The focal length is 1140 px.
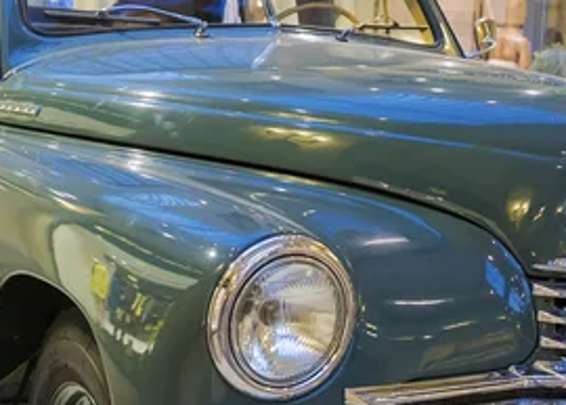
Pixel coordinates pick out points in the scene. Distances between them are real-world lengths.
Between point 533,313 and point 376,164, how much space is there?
385mm

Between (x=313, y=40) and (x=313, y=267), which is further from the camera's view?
(x=313, y=40)

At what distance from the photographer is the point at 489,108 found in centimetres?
206

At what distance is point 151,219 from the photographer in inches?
71.4

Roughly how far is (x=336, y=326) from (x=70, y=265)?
52 centimetres

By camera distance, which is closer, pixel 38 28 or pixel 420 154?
pixel 420 154

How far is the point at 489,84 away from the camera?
2.20 meters

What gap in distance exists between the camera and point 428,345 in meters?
1.74

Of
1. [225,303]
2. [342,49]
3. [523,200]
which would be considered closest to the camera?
[225,303]

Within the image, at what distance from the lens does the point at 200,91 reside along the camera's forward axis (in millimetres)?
2322

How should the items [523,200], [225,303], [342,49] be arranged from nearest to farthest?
[225,303] → [523,200] → [342,49]

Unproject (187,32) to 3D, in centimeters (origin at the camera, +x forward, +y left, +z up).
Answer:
(286, 23, 41)

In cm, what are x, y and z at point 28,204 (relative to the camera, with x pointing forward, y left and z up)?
(217, 47, -1)

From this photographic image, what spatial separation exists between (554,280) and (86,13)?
1.49 m

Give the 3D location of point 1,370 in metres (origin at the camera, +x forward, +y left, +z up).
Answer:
(2.43, 0.59, -0.35)

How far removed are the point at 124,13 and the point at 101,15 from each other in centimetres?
6

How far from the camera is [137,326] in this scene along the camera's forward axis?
1.71 m

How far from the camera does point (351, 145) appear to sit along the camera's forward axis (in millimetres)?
2039

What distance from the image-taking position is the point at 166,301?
167 centimetres

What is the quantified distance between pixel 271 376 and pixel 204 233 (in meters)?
0.24

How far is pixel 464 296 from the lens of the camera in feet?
5.89

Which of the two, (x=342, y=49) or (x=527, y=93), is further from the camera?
(x=342, y=49)

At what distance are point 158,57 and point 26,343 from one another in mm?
697
